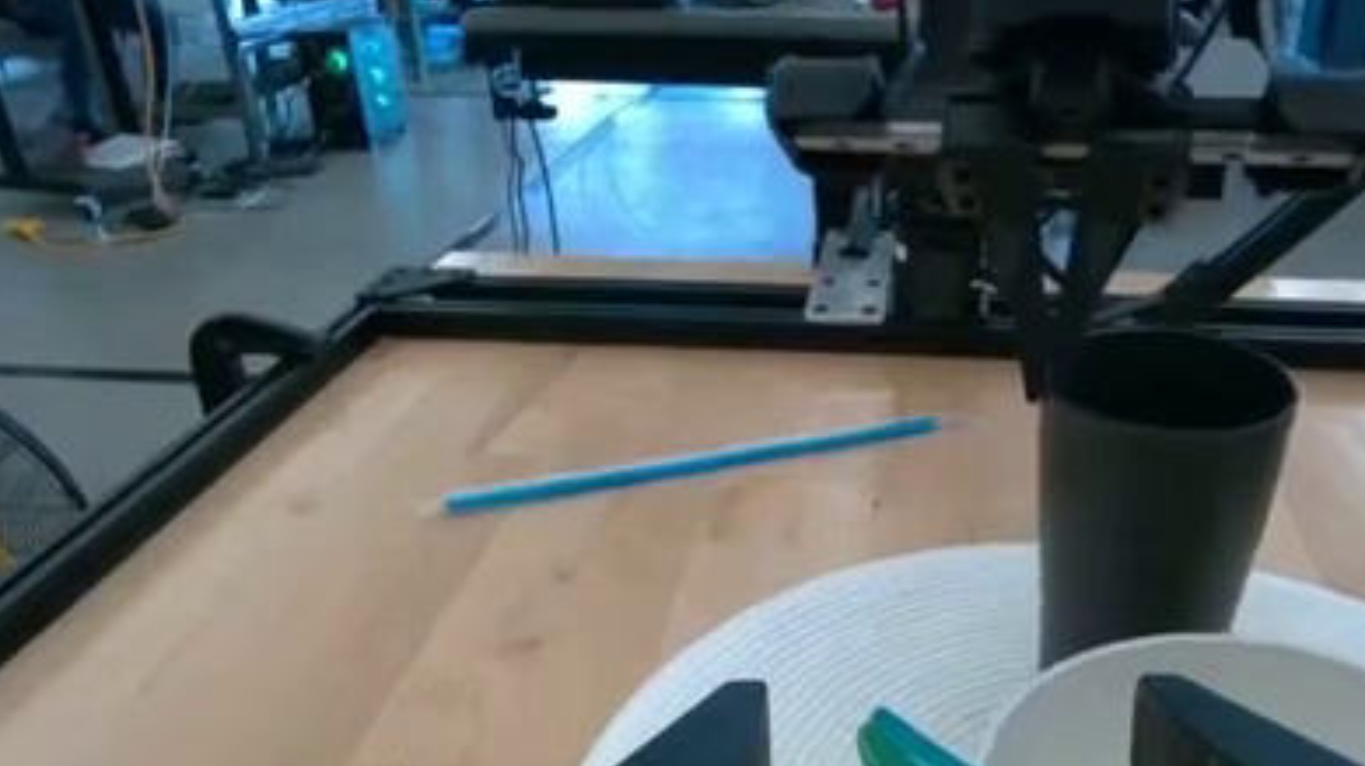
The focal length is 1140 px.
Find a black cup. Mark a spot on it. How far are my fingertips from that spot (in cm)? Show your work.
Where the fingertips would meet: pixel (944, 717), depth ≈ 11.0 cm
Black cup: pixel (1167, 396), depth ≈ 38.0 cm
Forward = object depth − fingertip depth = 38.0 − 11.0 = 27.0 cm
Right of the fingertips ≈ 10.0 cm
Down from the fingertips ≈ -6.0 cm
Straight-line distance = √(forward² + right² + down²) = √(27.0² + 10.0² + (-6.0)²) = 29.4 cm
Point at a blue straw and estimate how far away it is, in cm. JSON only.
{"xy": [684, 466], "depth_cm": 57.9}
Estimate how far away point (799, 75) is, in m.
0.344
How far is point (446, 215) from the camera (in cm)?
387.8
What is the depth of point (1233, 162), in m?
0.343
